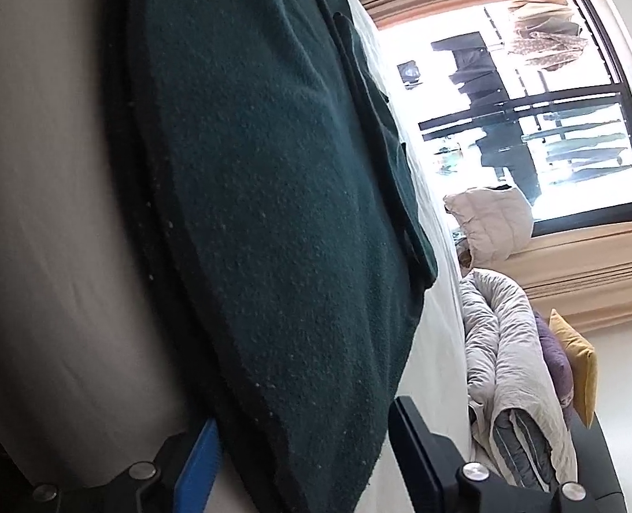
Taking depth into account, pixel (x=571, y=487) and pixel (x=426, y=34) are 3.914 m apart.
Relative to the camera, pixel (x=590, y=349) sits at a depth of 1.062 m.
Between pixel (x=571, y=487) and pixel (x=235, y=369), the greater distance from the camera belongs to pixel (x=235, y=369).
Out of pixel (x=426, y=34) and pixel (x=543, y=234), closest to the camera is pixel (x=543, y=234).
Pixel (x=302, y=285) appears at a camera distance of 0.162 m.
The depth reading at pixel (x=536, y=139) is 2.579 m.
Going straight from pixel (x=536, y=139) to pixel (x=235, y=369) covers 3.339 m.
